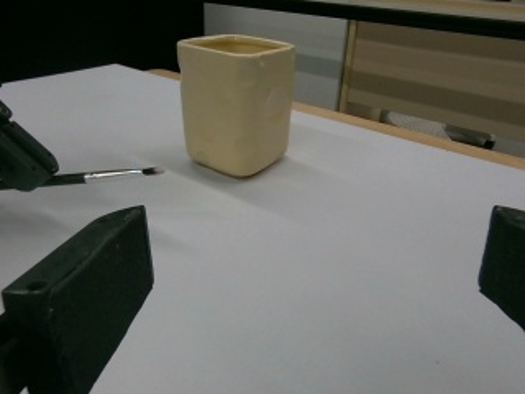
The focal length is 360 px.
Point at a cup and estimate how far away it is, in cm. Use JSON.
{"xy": [237, 68], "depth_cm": 26.8}
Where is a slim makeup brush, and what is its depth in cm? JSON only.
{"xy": [79, 178], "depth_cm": 24.2}
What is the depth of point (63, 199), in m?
0.285
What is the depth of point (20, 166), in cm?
22.5
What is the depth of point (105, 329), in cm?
7.3
